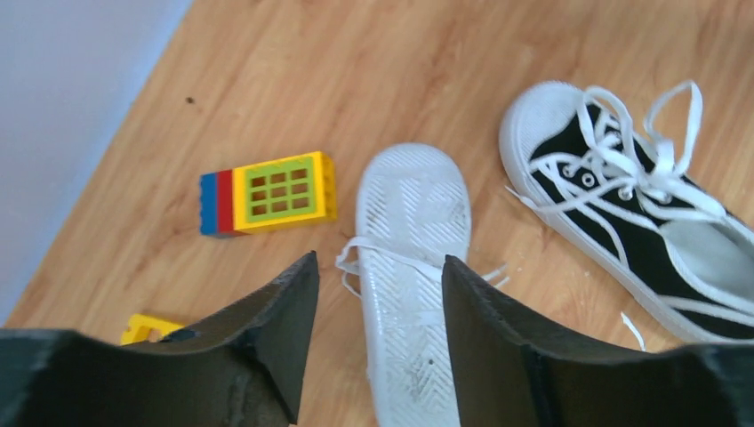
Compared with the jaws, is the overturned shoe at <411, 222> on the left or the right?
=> right
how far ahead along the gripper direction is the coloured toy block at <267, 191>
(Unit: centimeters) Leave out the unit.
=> 17.3
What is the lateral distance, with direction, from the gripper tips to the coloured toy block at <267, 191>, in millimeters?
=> left: 113
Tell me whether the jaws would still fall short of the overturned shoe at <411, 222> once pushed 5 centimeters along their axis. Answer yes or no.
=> yes
